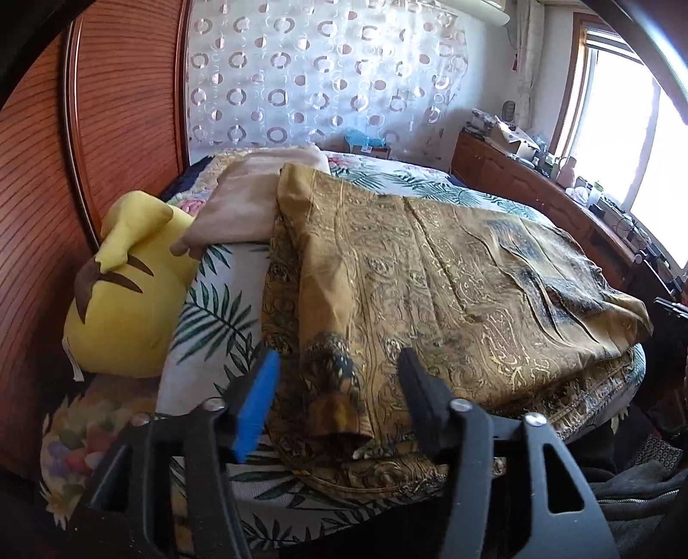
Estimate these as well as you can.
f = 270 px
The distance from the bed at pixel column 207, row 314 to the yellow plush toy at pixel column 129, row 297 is 8.7 in.
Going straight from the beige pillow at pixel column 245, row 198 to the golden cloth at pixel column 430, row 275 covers 8.3 in.
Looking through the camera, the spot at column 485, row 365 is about 5.9 in away.
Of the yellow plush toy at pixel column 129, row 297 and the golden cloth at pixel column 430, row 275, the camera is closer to the golden cloth.
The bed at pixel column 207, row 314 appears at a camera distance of 7.2 in.
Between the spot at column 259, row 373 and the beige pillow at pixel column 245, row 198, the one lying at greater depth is the beige pillow at pixel column 245, row 198.
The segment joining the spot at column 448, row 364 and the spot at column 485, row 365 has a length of 1.1 in.
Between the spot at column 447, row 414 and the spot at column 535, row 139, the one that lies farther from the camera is the spot at column 535, row 139.
